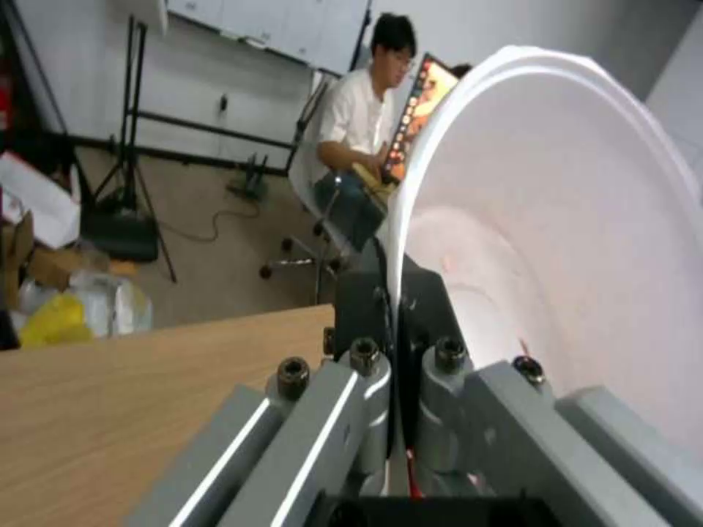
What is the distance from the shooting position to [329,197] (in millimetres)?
1990

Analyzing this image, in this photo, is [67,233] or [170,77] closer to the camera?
[67,233]

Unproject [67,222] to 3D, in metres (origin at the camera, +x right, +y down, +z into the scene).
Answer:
(-1.231, -0.133, 1.512)

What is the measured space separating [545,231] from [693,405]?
98mm

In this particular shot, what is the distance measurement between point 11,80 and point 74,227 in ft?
3.062

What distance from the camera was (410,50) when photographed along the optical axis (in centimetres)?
195.7

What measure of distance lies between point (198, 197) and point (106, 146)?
0.655 meters

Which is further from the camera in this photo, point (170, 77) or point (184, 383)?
point (170, 77)

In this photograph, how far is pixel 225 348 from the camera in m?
0.647

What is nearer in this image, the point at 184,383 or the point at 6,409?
the point at 6,409

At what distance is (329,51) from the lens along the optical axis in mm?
2969

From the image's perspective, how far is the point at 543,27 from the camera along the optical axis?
3.950 m

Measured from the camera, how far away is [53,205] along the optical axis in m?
1.474

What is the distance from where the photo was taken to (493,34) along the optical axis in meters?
3.644

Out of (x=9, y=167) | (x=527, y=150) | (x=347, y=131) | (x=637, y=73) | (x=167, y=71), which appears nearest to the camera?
(x=527, y=150)

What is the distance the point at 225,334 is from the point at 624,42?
523.8cm

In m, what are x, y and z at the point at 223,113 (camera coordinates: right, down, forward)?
(-1.016, -0.901, 2.807)

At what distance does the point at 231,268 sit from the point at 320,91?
984 millimetres

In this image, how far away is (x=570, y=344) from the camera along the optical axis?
0.226 m

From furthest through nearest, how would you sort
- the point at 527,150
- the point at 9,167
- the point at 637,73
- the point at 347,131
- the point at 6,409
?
the point at 637,73 > the point at 347,131 > the point at 9,167 > the point at 6,409 > the point at 527,150

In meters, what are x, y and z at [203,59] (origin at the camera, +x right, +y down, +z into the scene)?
(-1.074, -1.111, 2.550)

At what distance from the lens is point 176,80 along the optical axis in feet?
8.270

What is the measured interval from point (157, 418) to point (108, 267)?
143.3cm
